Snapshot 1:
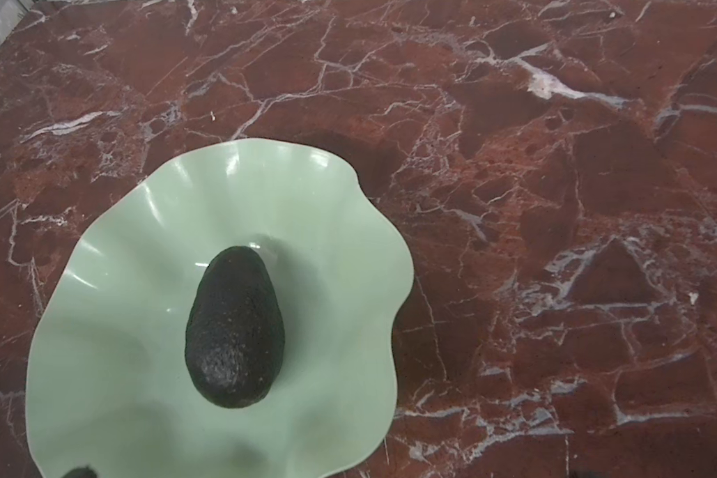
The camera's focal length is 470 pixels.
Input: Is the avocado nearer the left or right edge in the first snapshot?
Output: Left.
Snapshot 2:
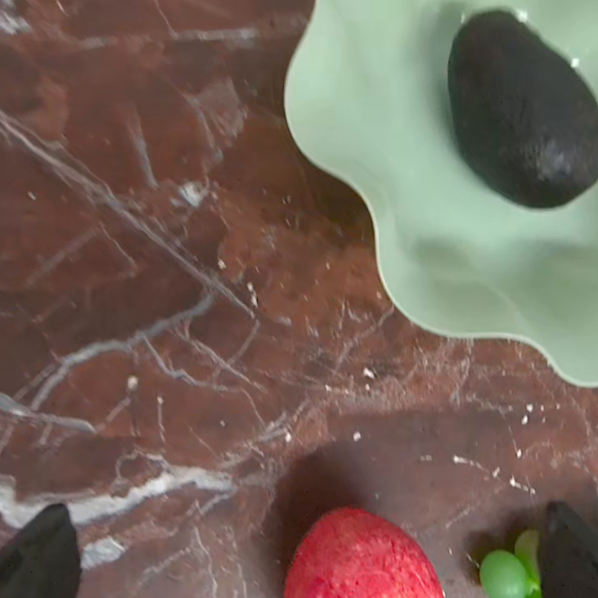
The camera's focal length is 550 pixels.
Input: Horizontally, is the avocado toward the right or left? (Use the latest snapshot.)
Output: Right.
